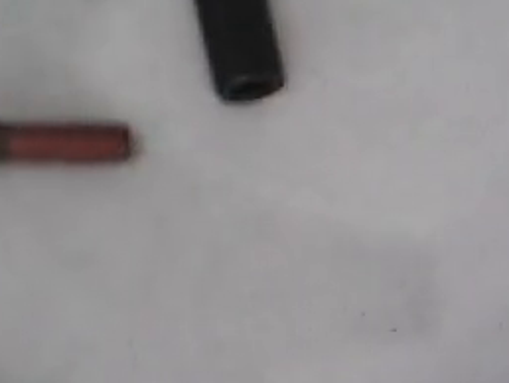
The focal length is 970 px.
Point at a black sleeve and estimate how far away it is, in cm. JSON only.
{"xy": [237, 20], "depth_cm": 24.9}
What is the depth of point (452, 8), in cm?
27.7
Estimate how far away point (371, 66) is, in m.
0.270
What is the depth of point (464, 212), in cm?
26.5
